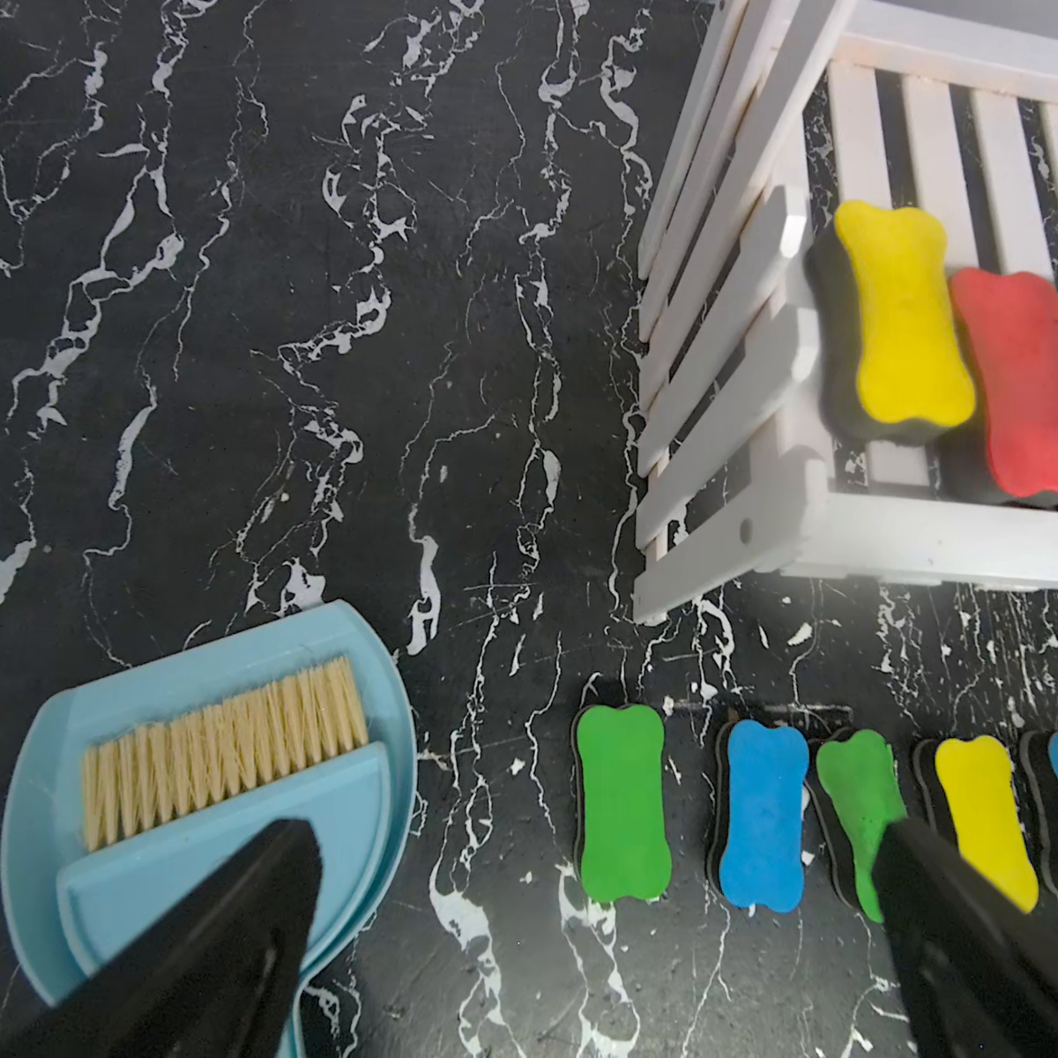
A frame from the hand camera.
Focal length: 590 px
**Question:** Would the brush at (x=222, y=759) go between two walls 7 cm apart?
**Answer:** yes

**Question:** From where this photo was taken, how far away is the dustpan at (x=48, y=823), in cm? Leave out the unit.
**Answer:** 22.7

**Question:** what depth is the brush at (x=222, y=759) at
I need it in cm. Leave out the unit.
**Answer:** 24.1

